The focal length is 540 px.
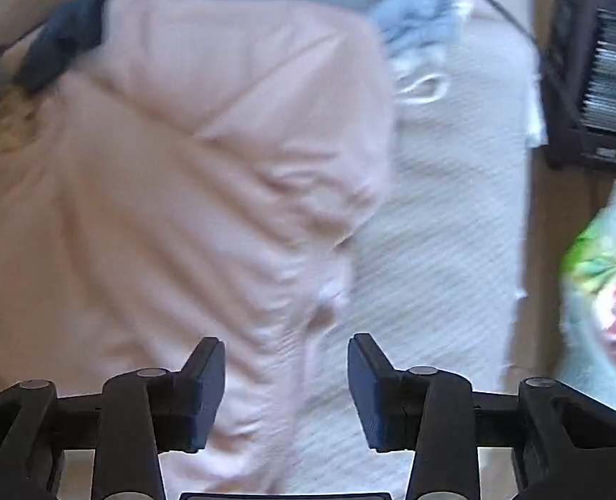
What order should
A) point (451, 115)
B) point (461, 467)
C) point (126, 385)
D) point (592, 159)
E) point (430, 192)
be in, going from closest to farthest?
point (461, 467)
point (126, 385)
point (430, 192)
point (451, 115)
point (592, 159)

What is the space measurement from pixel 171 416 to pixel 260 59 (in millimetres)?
372

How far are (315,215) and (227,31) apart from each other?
0.685 feet

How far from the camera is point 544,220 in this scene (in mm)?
911

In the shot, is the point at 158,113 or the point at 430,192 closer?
the point at 430,192

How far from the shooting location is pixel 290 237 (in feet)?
1.060

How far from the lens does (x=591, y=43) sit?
2.629ft

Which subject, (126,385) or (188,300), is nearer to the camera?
(126,385)

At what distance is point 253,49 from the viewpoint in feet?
1.382

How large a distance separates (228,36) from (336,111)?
0.467ft

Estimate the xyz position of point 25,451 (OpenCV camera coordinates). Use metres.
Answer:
(-0.039, 0.029, 0.064)

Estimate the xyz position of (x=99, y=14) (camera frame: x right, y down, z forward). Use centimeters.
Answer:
(-25.3, -28.5, 57.4)

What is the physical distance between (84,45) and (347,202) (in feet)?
1.388

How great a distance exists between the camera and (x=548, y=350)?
726 mm

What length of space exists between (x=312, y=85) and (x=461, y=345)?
212 mm

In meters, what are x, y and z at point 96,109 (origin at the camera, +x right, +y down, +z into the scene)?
(-0.195, -0.129, 0.457)

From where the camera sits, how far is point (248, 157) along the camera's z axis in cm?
38.2

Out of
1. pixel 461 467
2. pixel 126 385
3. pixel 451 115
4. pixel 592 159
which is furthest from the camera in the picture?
pixel 592 159

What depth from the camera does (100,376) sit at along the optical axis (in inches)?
11.16

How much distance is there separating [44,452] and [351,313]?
25.1cm

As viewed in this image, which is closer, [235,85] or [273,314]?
[273,314]

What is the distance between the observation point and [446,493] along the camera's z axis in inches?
2.43

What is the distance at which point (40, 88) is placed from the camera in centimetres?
53.3
